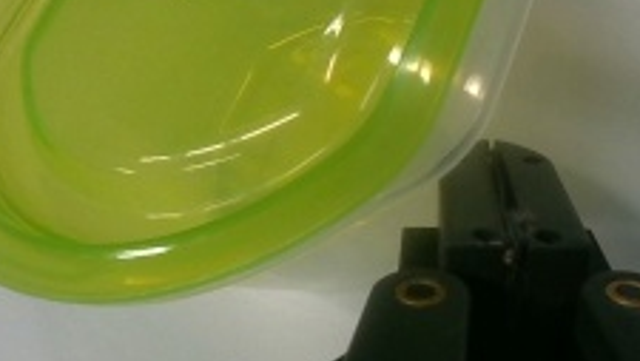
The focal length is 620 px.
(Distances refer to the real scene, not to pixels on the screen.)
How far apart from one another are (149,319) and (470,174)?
9.5cm

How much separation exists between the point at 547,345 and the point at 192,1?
14.6cm

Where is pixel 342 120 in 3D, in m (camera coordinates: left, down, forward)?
(-0.005, -0.013, 0.134)

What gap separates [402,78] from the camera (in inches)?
4.88

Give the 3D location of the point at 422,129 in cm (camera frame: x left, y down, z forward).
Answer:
(-2.0, -1.0, 11.9)

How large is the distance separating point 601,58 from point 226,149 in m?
0.089

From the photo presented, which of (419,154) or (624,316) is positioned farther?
(419,154)

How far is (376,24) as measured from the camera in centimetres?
14.3

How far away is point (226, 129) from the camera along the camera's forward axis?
156mm

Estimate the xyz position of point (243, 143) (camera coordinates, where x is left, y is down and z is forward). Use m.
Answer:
(0.017, -0.009, 0.149)

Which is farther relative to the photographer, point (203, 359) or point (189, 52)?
point (189, 52)

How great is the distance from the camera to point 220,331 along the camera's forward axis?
145mm

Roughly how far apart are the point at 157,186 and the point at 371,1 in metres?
0.069

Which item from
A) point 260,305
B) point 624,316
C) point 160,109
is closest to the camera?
point 624,316

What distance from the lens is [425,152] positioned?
0.118 meters

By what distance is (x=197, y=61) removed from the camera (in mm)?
174

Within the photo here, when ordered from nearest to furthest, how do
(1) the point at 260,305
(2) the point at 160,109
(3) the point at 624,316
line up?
(3) the point at 624,316, (1) the point at 260,305, (2) the point at 160,109

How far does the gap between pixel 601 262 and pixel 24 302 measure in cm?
15.4

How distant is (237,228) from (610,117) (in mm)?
81

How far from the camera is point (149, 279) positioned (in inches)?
5.69

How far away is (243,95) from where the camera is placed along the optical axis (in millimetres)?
159

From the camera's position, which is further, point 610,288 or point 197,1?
point 197,1

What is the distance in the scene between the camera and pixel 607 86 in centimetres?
12.5
